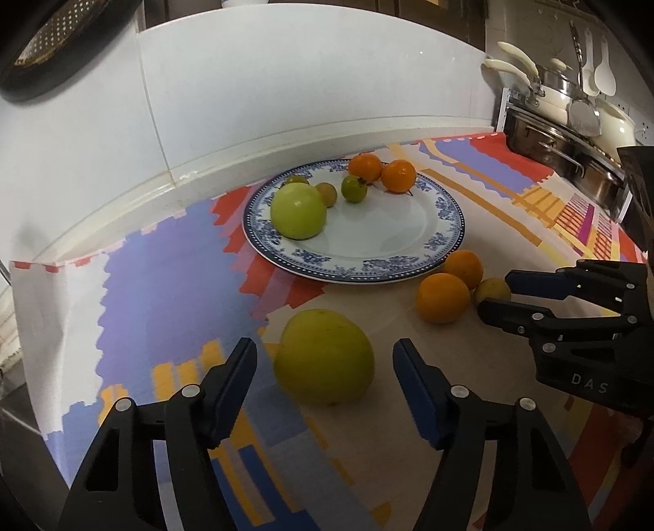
<question>Compute the depth of the spot at pixel (x=264, y=414) in camera coordinates.
(a) 0.057 metres (b) 0.259 metres (c) 0.122 metres (d) 0.027 metres</question>
<answer>(c)</answer>
<question>The large yellow-green fruit at pixel (x=324, y=361) and the blue-patterned plate at pixel (x=408, y=228): which of them is farther from the lens?
(a) the large yellow-green fruit (b) the blue-patterned plate</question>
<answer>(b)</answer>
<question>i need the depth for the colourful cloth at pixel (x=163, y=294)
(a) 0.091 metres (b) 0.186 metres</question>
<answer>(b)</answer>
<question>Which is farther away in this picture, the small yellowish fruit at pixel (x=493, y=291) or the green apple at pixel (x=298, y=210)?
(a) the green apple (b) the small yellowish fruit</question>
<answer>(a)</answer>
